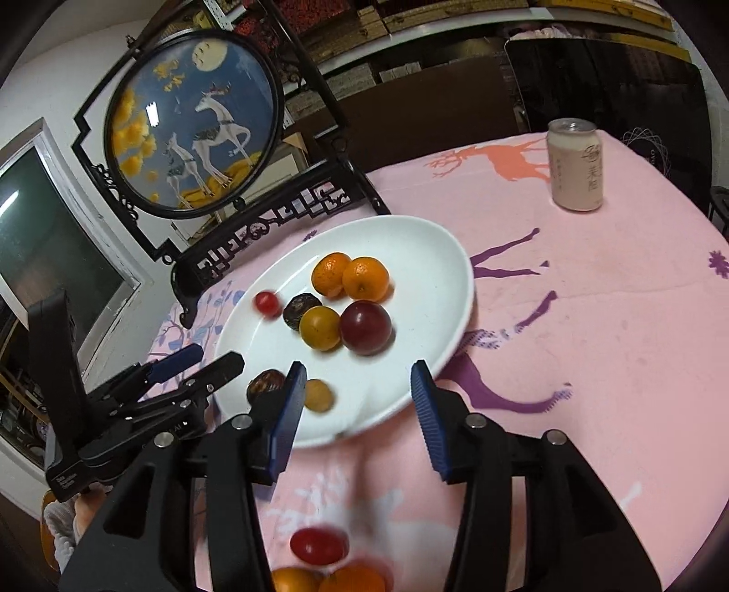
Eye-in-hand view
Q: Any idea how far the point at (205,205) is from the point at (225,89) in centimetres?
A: 18.5 cm
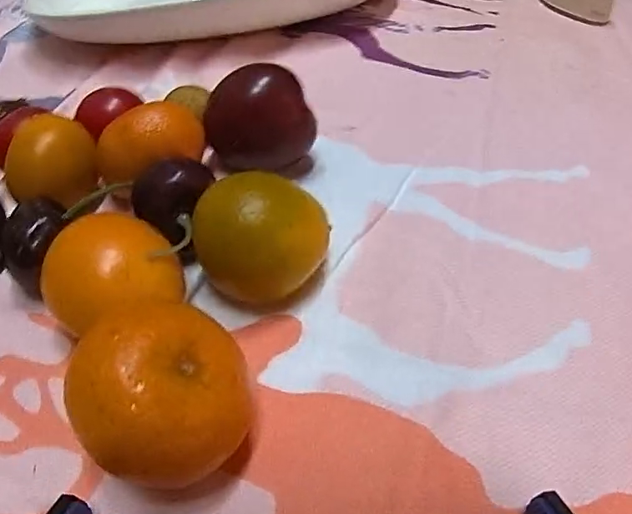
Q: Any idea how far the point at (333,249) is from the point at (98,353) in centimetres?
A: 8.5 cm
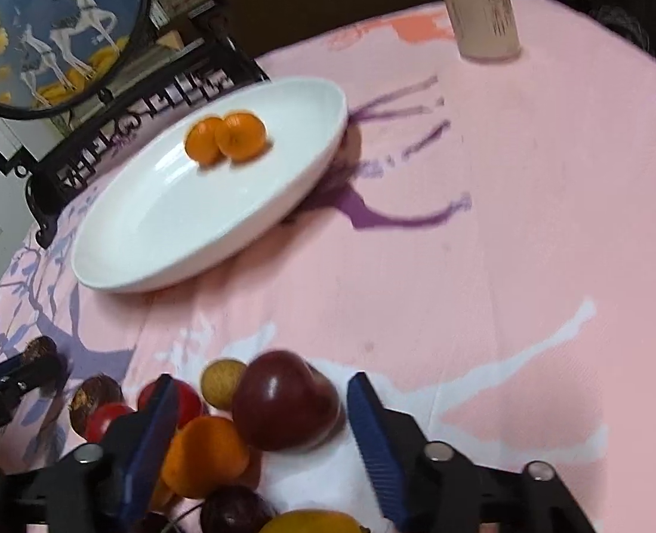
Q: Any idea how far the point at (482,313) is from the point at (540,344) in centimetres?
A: 2.9 cm
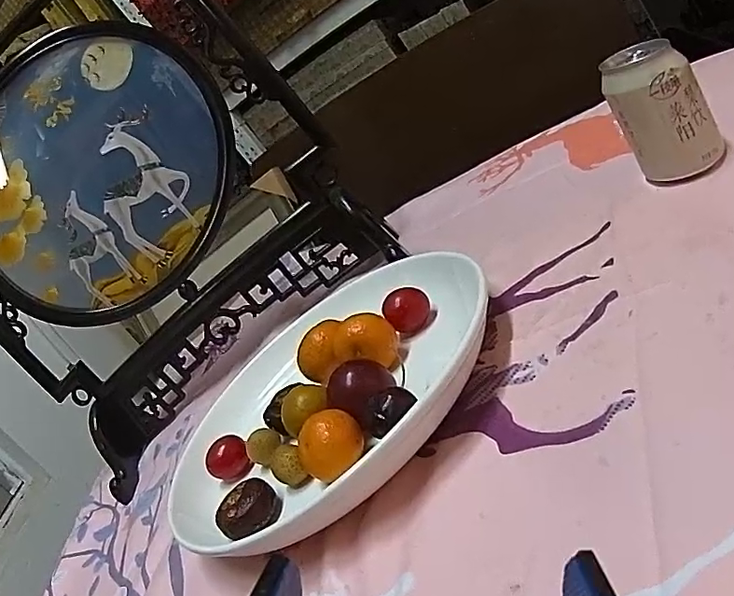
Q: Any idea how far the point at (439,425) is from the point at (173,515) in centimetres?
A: 18.6 cm
